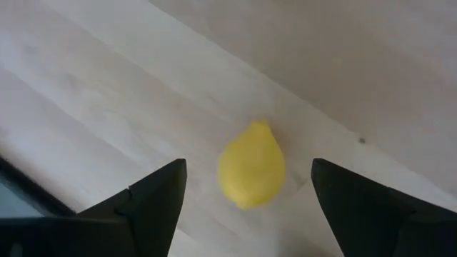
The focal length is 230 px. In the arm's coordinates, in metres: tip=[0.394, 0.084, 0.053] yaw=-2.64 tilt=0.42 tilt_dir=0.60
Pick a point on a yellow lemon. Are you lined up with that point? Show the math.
Yellow lemon: pixel (251, 165)
Going straight down, the gripper lands at: (270, 142)
Error right in the image ≈ -0.007 m
Error up in the image ≈ -0.010 m
Image right, in the arm's axes = (cos(yaw), sin(yaw)) = (cos(-2.64), sin(-2.64)) = (-0.877, -0.481)
Image up, in the arm's axes = (-sin(yaw), cos(yaw)) = (0.481, -0.877)
Move = error right · image right + error up · image up = -0.007 · (-0.877, -0.481) + (-0.010) · (0.481, -0.877) = (0.001, 0.012) m
Goal = tip + move = (0.394, 0.084) + (0.001, 0.012) = (0.395, 0.096) m
Length of the move = √(0.001² + 0.012²) = 0.012 m
Lined up (within 0.02 m)? 0.012 < 0.02, so yes
